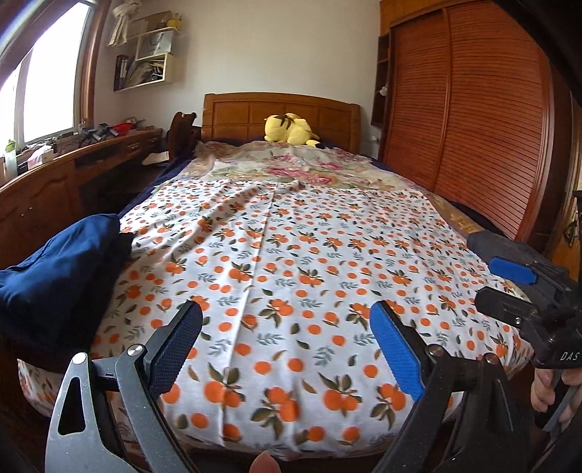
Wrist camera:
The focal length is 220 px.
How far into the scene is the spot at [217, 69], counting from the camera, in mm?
Roughly 1445 mm.

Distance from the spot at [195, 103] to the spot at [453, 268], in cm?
Roughly 213.6 cm in a straight line.

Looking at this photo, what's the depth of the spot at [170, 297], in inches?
About 13.2 in from the camera.

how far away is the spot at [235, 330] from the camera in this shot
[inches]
I'd estimate 11.5 in.

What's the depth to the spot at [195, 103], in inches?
The camera is 62.7 in from the spot at [195, 103].

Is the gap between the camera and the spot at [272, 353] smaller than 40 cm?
yes

